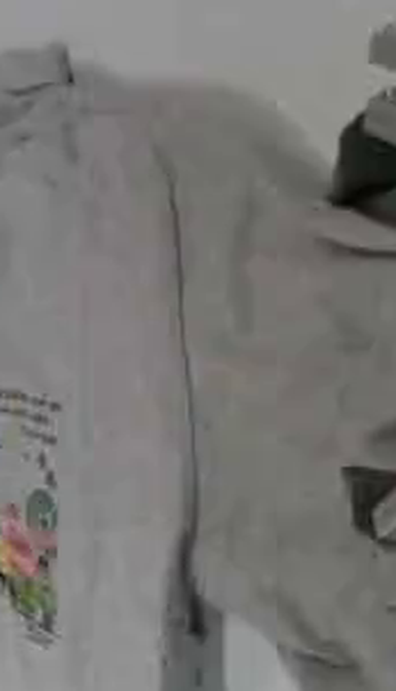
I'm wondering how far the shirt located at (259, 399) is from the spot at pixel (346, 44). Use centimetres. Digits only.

12.2

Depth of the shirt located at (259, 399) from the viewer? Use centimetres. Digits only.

27.5

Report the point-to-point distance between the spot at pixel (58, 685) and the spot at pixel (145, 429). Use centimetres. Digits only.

19.9

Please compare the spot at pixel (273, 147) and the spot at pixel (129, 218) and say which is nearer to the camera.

spot at pixel (273, 147)

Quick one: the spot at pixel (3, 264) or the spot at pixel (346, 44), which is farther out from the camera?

spot at pixel (3, 264)

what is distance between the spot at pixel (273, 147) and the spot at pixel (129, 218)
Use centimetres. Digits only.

9.1

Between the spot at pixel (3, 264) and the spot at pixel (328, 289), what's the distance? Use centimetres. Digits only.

25.0

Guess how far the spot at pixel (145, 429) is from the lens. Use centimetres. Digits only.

33.8

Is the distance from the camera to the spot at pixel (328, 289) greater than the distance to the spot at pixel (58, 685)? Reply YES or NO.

NO

